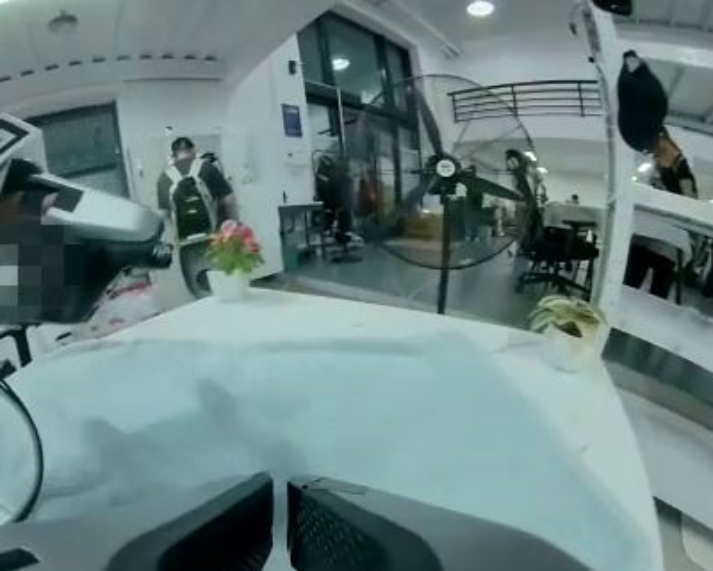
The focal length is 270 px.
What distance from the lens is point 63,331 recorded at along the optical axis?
158.5cm

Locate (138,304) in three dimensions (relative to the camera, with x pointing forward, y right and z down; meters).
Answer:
(1.980, -1.999, 0.092)

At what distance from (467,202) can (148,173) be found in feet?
8.180

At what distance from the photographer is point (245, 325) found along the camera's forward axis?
0.388 metres

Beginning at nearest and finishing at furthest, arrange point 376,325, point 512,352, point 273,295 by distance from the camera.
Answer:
point 512,352, point 376,325, point 273,295

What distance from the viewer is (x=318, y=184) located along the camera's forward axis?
12.814ft

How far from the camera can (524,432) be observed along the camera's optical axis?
7.49 inches

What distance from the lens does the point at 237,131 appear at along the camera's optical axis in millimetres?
2796

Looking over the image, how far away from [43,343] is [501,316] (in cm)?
384.4

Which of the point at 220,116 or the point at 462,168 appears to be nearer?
the point at 462,168

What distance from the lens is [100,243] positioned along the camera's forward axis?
0.437ft

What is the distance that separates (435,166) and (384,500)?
1.160m

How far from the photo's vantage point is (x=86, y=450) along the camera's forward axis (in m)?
0.122

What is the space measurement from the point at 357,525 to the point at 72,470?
0.232m

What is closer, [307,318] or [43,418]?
[43,418]

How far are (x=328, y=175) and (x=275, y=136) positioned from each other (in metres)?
0.899

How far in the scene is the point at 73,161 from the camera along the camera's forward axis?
1.837m

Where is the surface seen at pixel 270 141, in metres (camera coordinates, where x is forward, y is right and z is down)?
(3.250, -1.002, -1.878)

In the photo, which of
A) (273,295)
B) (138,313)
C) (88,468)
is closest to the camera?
(88,468)

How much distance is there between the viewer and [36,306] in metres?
0.112

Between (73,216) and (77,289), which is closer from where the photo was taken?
(73,216)

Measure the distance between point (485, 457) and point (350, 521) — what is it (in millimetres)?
152

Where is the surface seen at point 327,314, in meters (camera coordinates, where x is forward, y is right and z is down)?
(0.433, -0.046, 0.047)
